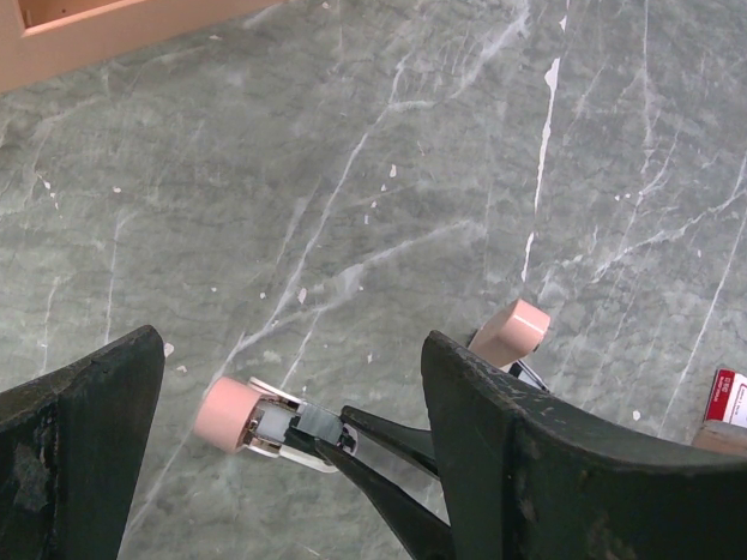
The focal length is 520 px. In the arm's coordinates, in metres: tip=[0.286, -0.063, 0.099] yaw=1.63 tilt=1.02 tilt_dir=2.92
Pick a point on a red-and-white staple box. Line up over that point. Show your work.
Red-and-white staple box: at (733, 397)
Where the gripper would land: (213, 326)
Gap right in the image ≈ 0.371 m
Gap up in the image ≈ -0.052 m
Image right, in the arm's axes = (cos(yaw), sin(yaw)) = (cos(1.63), sin(1.63)) = (-0.059, 0.998)
Image up, in the arm's axes = (-sin(yaw), cos(yaw)) = (-0.998, -0.059)
Move = gap right · image right + gap up · image up = 0.371 · (-0.059, 0.998) + (-0.052) · (-0.998, -0.059) = (0.030, 0.373) m
Goal = tip + move = (0.286, -0.063) + (0.030, 0.373) = (0.316, 0.310) m
Distance to move = √(0.030² + 0.373²) = 0.374 m
Lined up to begin with (within 0.02 m)? 0.374 ≥ 0.02, so no
